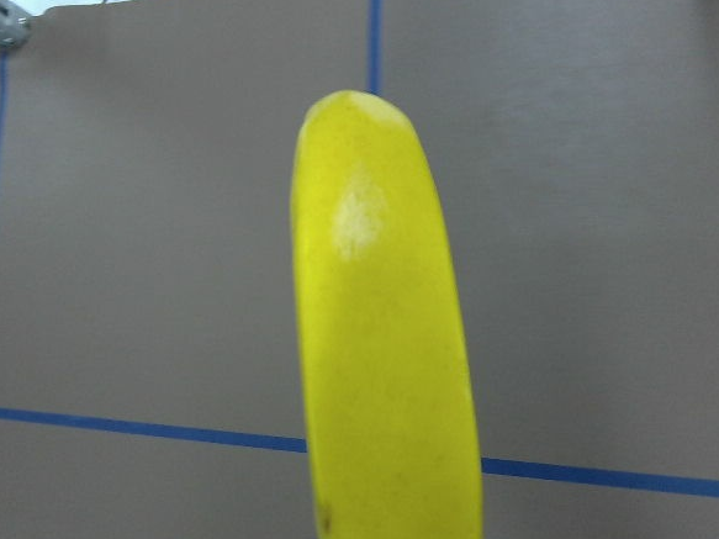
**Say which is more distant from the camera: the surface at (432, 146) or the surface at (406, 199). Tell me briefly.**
Looks like the surface at (432, 146).

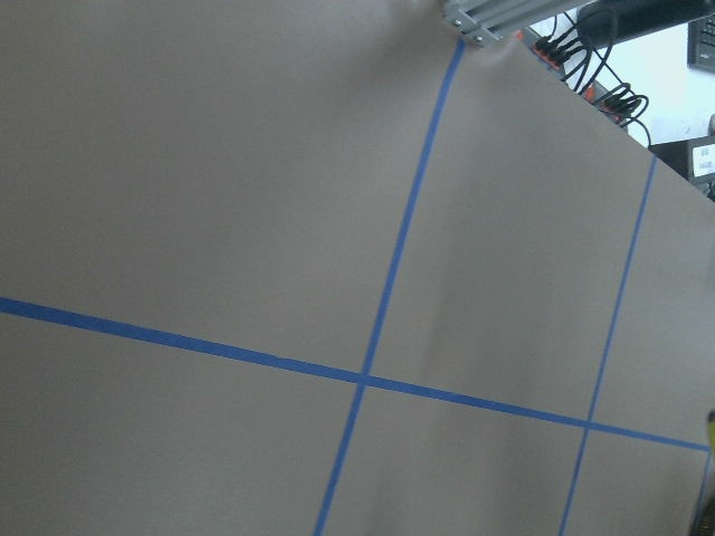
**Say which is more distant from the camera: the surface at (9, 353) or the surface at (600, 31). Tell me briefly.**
Looks like the surface at (600, 31).

